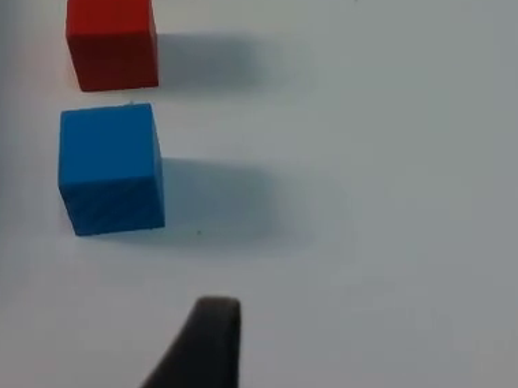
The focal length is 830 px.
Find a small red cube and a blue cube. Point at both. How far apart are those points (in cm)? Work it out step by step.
Small red cube: at (108, 25), depth: about 49.3 cm
Blue cube: at (108, 145), depth: about 42.8 cm
Gap in the image plane: about 7.1 cm
Depth gap = 49.3 - 42.8 = 6.5 cm
Distance = sqrt(gap in the image plane^2 + depth gap^2) = sqrt(7.1^2 + 6.5^2) = 9.6 cm
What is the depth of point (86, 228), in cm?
44.8
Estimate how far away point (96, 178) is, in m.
0.416
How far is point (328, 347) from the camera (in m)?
0.412
